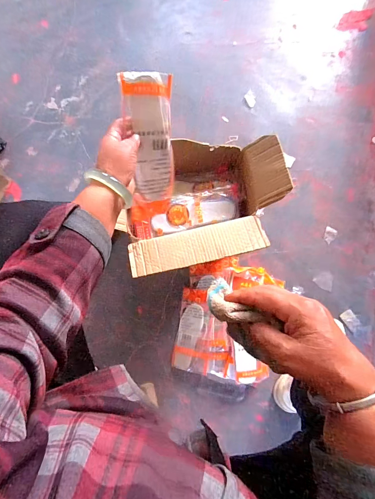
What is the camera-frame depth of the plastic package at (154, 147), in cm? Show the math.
Edge pixels: (145, 71), (147, 218)
Physical size parallel to the image plane ≈ 23.1 cm
Size in pixels = √((147 − 145)² + (218 − 71)²) = 147 px
Focal length ≈ 290 px
Distance = focal length × physical size ÷ size in pixels = 290 × 23.1 ÷ 147 = 45.6 cm
